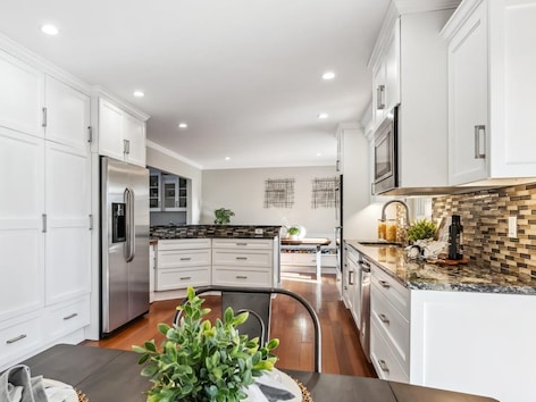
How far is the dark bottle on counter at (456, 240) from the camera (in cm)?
223.2
